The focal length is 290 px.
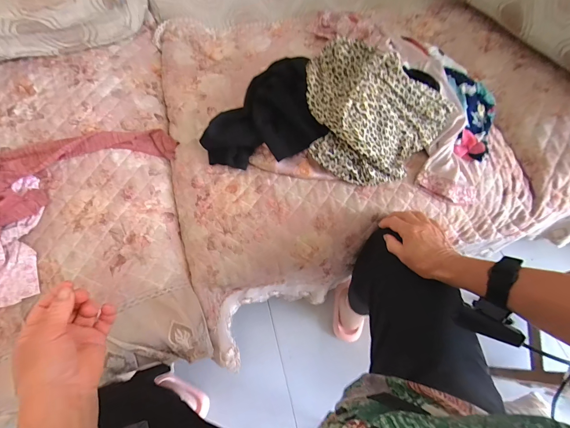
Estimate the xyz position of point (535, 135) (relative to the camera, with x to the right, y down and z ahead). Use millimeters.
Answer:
(575, -180, 668)

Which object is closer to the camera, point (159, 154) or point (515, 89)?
point (159, 154)

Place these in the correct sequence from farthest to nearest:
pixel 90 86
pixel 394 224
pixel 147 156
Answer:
pixel 90 86 → pixel 147 156 → pixel 394 224

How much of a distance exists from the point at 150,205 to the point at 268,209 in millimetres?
230

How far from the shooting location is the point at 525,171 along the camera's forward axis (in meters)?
0.649

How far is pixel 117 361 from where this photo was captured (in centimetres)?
46.6

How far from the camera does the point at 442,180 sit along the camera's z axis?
566mm

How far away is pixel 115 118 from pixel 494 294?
753mm

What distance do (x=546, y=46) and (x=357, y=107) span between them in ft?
1.894

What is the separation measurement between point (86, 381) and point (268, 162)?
0.423 meters

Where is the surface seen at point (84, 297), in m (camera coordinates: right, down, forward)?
(-0.221, 0.092, 0.318)

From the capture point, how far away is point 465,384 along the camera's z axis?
0.380 meters

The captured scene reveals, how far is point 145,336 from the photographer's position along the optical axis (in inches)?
18.50

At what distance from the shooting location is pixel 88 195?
1.772 ft

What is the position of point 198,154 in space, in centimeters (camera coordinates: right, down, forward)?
(-18.0, -12.4, 60.4)

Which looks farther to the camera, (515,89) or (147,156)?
(515,89)

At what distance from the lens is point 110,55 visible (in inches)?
28.45

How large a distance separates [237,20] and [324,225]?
698 millimetres

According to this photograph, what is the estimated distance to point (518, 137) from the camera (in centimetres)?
67.3

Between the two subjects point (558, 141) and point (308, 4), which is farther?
point (308, 4)

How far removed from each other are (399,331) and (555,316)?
184mm

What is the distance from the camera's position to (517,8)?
2.350ft

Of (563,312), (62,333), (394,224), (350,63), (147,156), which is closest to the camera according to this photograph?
(62,333)
